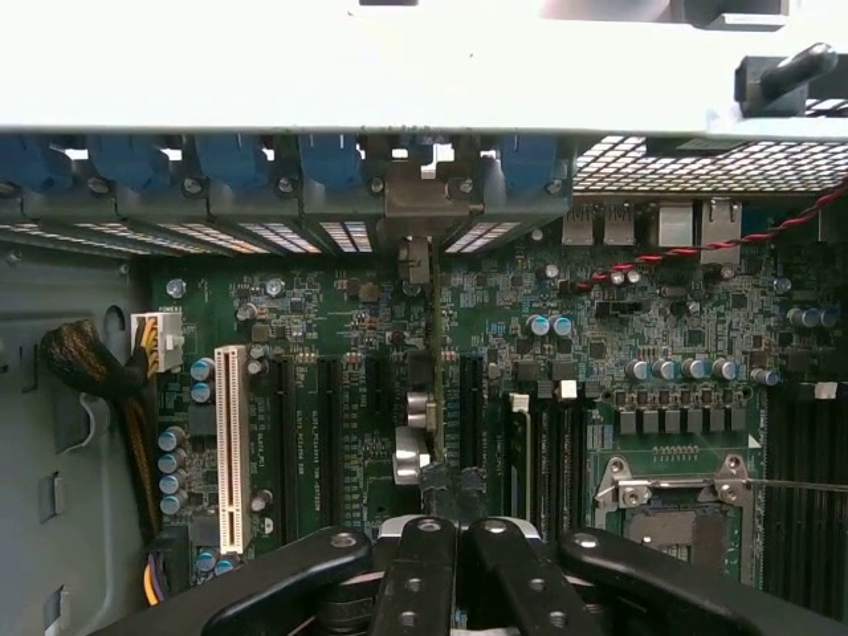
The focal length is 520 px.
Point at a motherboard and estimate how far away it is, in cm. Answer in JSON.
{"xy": [604, 404], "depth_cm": 23.6}
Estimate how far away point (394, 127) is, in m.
0.078
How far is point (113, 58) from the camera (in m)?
0.075
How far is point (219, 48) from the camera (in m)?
0.076
